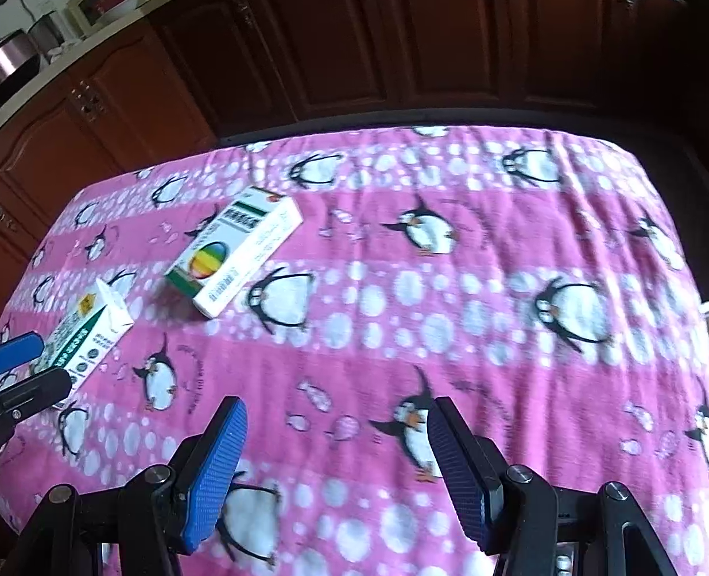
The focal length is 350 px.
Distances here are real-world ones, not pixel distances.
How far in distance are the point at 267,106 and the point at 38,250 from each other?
1043mm

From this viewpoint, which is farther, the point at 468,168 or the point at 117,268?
the point at 117,268

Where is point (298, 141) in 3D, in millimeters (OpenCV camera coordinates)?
(-57, -157, 354)

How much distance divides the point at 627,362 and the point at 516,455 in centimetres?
8.7

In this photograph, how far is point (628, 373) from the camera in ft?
0.501

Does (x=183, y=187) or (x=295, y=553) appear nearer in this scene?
(x=295, y=553)

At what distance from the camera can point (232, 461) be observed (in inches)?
3.73

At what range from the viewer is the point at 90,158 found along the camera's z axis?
0.791 meters

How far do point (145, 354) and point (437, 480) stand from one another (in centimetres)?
23.0

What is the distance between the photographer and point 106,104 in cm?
80.4

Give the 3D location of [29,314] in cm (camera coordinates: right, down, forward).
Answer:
(-43.6, 2.5, 32.8)

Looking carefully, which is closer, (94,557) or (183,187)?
(94,557)

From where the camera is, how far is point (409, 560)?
130 millimetres

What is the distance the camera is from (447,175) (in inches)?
10.65

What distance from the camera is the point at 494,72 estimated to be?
0.959 meters

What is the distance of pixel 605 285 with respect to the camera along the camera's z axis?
0.611 ft

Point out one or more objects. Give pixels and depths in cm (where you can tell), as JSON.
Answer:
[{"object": "carton", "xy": [91, 335], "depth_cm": 23.1}, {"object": "rainbow box", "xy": [237, 255], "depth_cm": 24.1}, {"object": "rice cooker", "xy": [0, 61]}]

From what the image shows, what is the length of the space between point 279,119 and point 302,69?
0.253 meters
